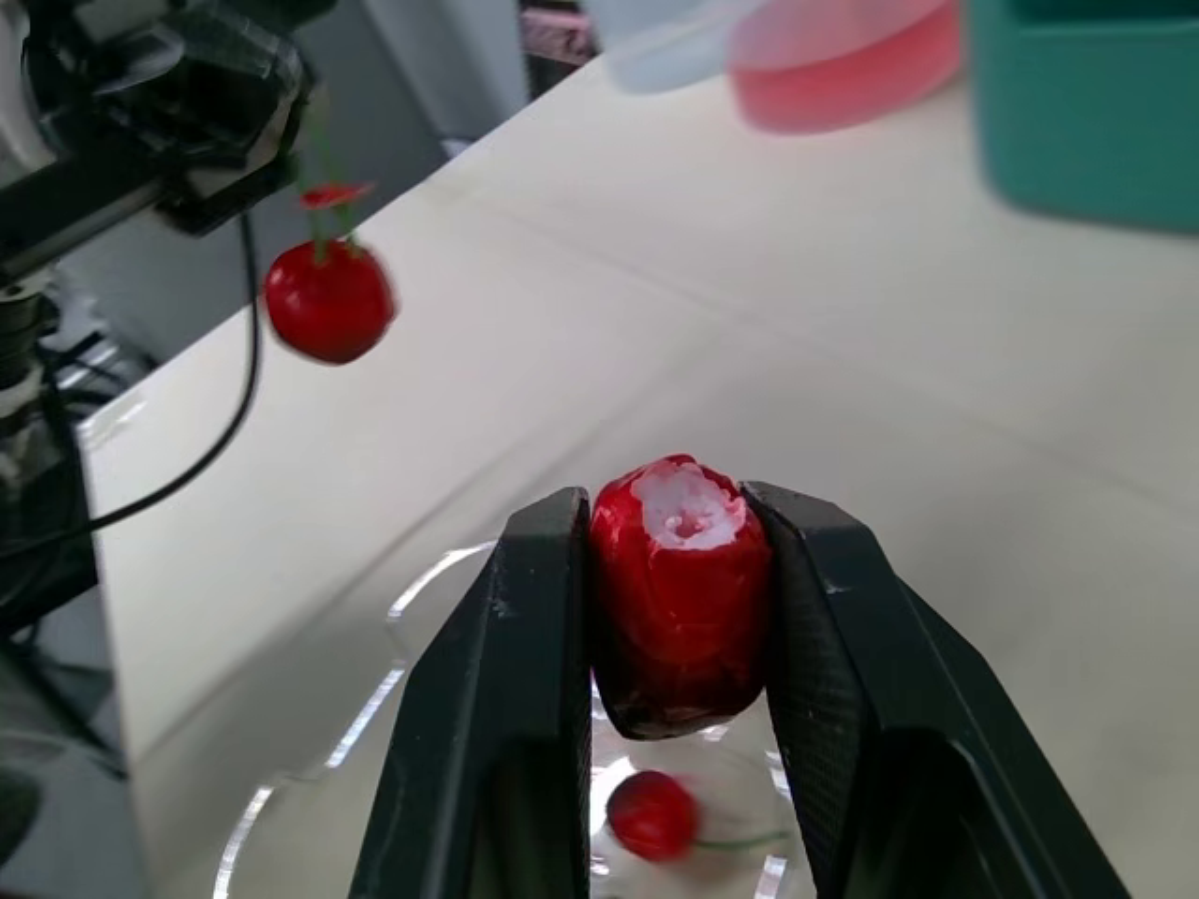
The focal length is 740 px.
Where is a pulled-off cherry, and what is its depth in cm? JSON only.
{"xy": [679, 587], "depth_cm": 7.4}
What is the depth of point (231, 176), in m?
0.177
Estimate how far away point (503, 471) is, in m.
0.400
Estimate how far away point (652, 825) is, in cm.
23.1
